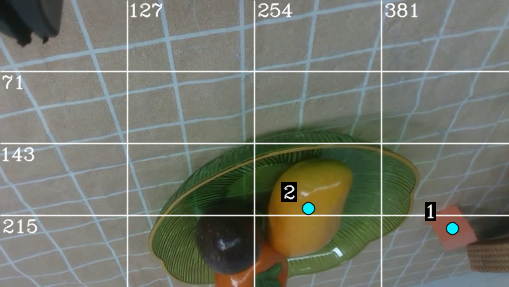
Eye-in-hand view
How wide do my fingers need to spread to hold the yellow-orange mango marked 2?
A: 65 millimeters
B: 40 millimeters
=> A: 65 millimeters
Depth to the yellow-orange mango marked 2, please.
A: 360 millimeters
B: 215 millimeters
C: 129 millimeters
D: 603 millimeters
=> A: 360 millimeters
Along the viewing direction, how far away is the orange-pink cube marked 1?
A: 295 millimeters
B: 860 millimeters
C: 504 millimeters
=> C: 504 millimeters
